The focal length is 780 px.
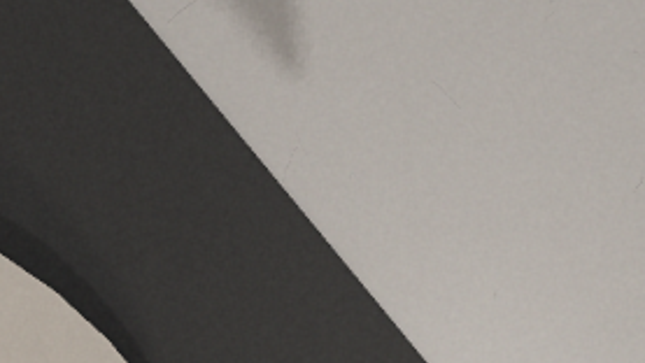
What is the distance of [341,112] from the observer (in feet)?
0.753

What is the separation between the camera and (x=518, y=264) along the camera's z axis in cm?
24.1

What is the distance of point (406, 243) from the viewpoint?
0.238m

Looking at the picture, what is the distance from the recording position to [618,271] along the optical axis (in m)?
0.244

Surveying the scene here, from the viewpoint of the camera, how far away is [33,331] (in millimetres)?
219
